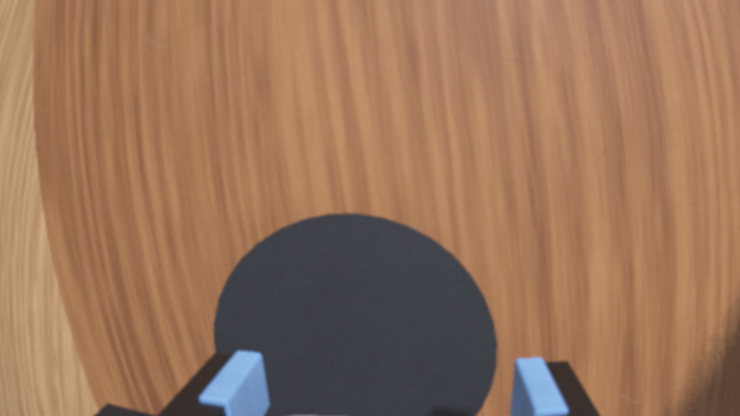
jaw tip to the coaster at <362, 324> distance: 4 centimetres
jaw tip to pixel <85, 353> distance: 14 centimetres
